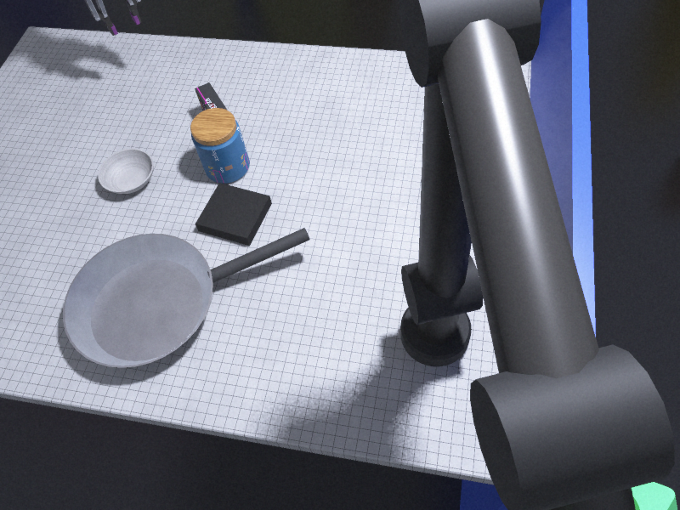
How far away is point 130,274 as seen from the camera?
104.7 cm

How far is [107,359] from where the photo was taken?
946 mm

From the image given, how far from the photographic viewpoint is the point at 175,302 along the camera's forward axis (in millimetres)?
1012

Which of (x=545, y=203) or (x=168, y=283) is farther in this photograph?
(x=168, y=283)

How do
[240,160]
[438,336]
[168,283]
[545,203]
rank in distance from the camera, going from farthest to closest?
[240,160] → [168,283] → [438,336] → [545,203]

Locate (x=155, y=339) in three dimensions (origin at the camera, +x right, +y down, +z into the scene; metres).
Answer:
(-0.294, 0.134, 0.978)

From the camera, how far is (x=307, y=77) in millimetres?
1276

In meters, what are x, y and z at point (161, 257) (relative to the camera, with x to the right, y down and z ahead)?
(-0.307, 0.004, 1.056)

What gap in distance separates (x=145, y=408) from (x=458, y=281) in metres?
0.51

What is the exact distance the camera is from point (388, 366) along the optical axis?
36.55 inches

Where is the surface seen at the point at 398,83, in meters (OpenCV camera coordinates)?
(0.118, -0.347, 1.247)

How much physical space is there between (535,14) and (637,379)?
272mm

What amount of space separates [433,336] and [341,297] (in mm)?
182

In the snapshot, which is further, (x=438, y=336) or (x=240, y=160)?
(x=240, y=160)

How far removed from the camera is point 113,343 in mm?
980

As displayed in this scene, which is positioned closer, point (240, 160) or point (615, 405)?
point (615, 405)

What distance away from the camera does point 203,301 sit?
100.3cm

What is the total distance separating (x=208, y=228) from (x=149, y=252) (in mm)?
109

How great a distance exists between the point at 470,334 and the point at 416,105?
510 mm

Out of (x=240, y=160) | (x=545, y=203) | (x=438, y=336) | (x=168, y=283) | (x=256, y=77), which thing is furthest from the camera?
(x=256, y=77)

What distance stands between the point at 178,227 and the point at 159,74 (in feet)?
1.36

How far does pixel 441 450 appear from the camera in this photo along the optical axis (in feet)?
2.81

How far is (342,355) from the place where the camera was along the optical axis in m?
0.94
